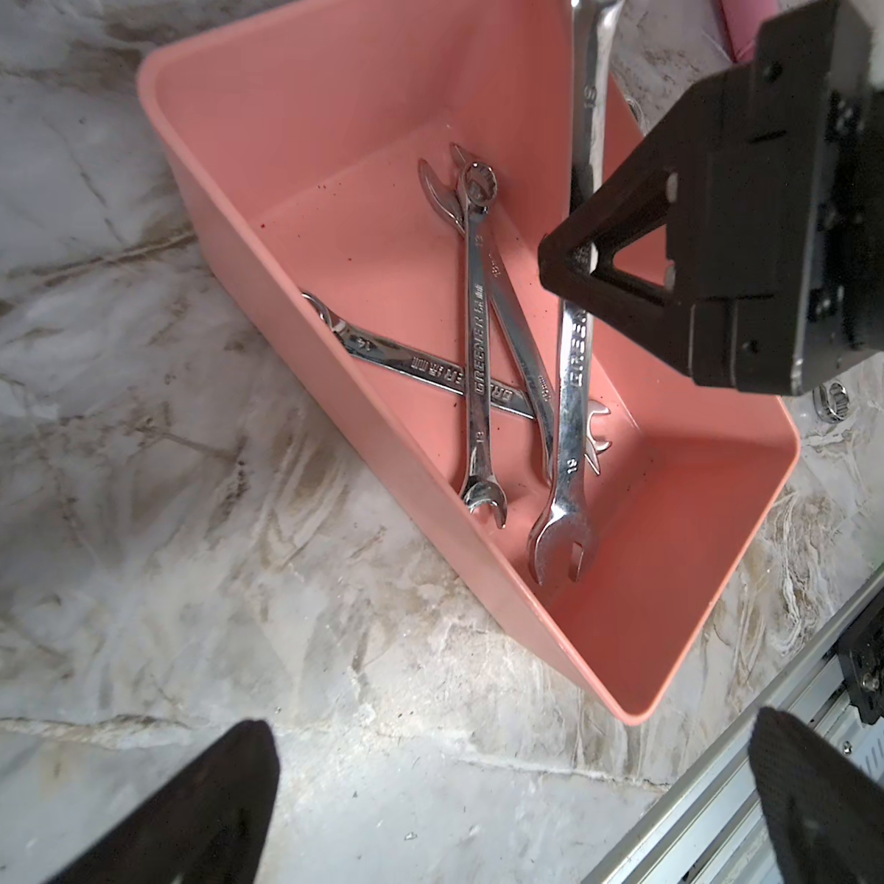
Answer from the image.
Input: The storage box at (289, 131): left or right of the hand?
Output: Left
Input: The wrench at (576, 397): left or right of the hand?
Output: Right
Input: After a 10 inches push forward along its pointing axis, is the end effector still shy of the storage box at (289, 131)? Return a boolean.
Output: False
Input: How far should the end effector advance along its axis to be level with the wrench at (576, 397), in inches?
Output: 5.4 inches
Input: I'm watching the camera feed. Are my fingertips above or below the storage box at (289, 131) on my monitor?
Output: Below
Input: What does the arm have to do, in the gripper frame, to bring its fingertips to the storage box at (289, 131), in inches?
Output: Left by 3.1 inches, up by 4.2 inches, forward by 5.4 inches
